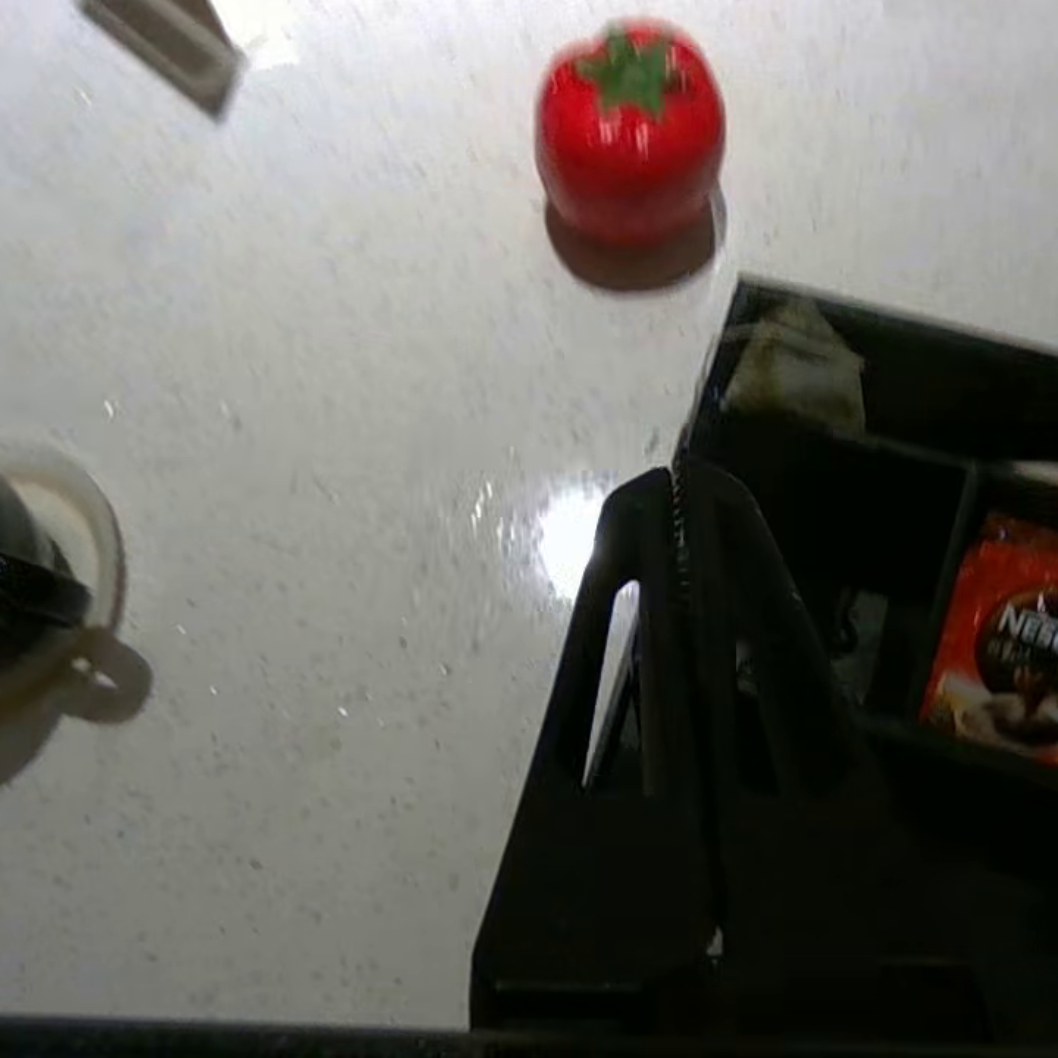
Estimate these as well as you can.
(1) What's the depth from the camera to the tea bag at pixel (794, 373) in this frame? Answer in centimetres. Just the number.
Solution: 27.5
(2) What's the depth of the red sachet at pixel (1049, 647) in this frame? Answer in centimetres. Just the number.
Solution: 29.4
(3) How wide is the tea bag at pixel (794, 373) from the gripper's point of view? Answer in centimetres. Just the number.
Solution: 3.6
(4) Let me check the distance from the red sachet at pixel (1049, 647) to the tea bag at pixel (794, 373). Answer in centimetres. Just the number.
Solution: 11.8
